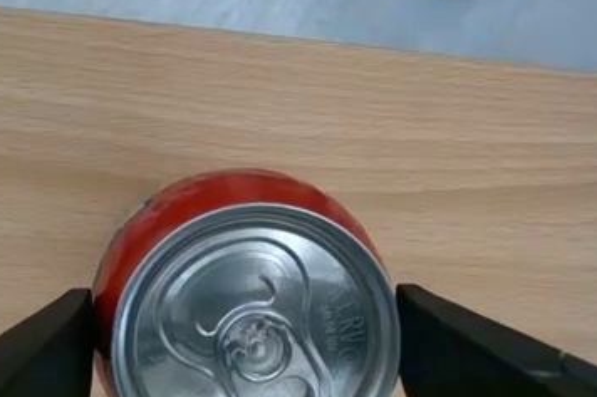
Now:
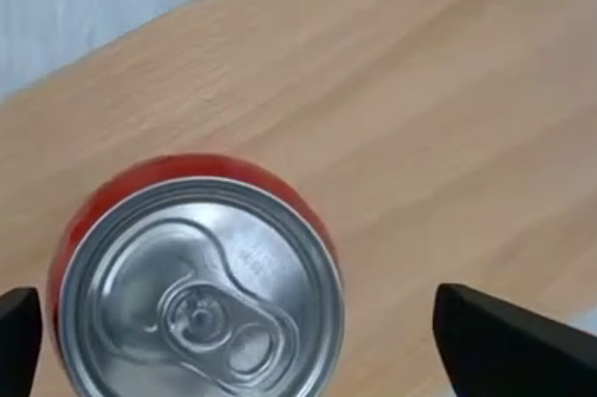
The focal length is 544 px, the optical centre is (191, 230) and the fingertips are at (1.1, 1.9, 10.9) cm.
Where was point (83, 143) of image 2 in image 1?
[169, 102]
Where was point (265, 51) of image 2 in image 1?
[376, 127]
